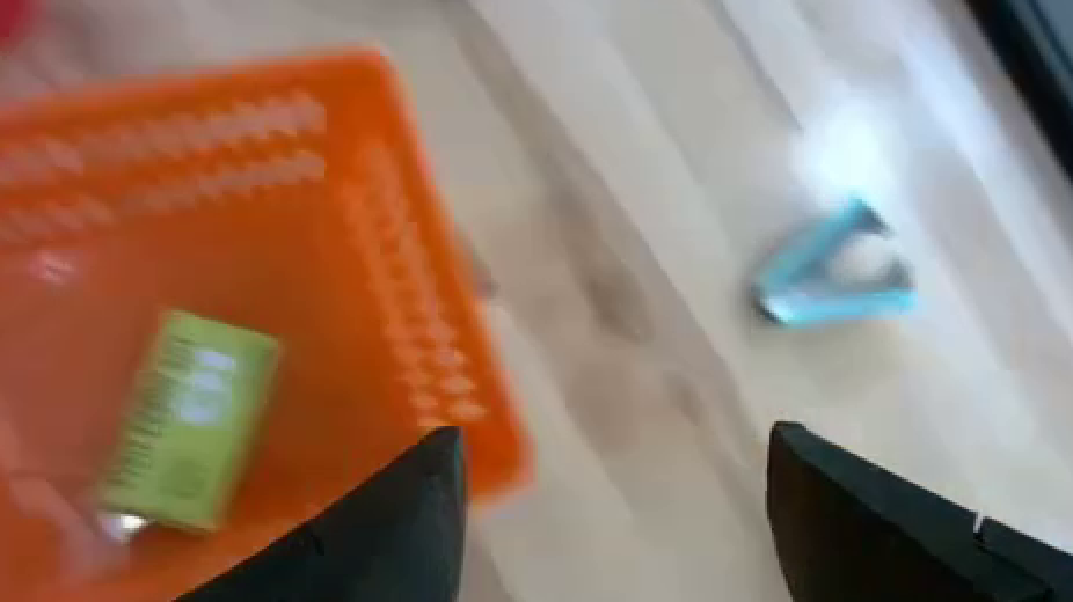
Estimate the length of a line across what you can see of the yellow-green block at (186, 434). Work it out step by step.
Physical size ≈ 5.3 cm
Edges: (153, 524), (227, 324)
Size in the image = sqrt((227 - 153)^2 + (524 - 324)^2) = 213 px
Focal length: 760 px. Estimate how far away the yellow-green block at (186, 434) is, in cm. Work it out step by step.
Distance = focal length * physical size / size in the image = 760 * 5.3 / 213 = 18.9 cm
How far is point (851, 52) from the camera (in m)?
0.32
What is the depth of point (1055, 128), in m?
0.35
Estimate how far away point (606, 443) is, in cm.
24.7
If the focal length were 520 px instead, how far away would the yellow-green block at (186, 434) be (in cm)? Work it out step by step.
Distance = focal length * physical size / size in the image = 520 * 5.3 / 213 = 12.9 cm
